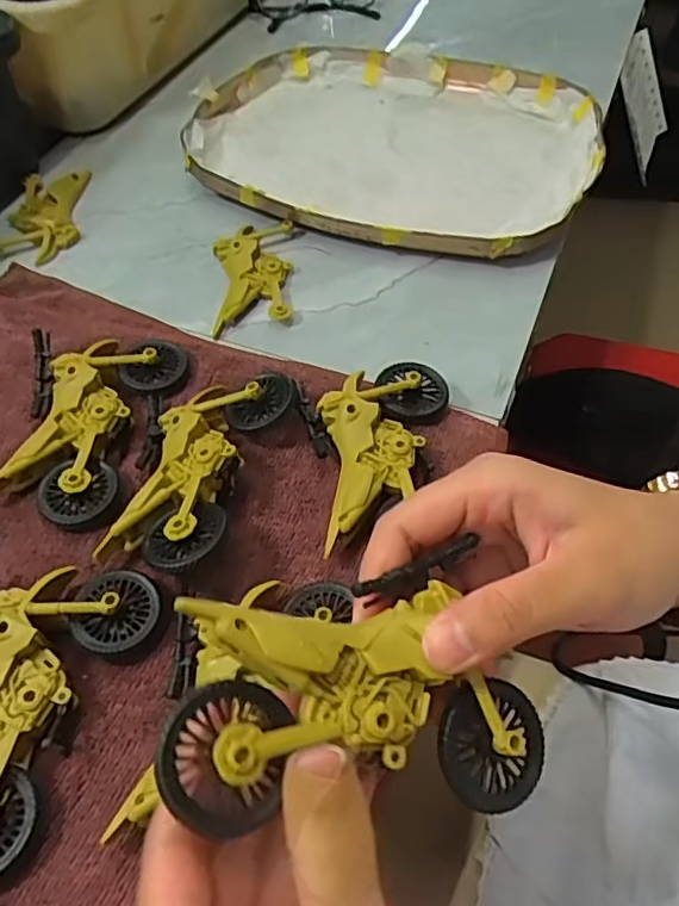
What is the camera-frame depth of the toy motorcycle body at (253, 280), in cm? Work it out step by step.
Edges: (283, 222), (283, 323)
Actual span parallel to the image plane ≈ 6.4 cm
Span in pixels = 323 - 222 = 101 px
Focal length ≈ 670 px
Distance = focal length · actual span / span in pixels = 670 · 6.4 / 101 = 42.5 cm
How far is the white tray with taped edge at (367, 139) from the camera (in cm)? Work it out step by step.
Edges: (190, 116), (598, 176)
Actual span parallel to the image plane ≈ 31.6 cm
Span in pixels = √((598 - 190)² + (176 - 116)²) = 412 px
Distance = focal length · actual span / span in pixels = 670 · 31.6 / 412 = 51.4 cm
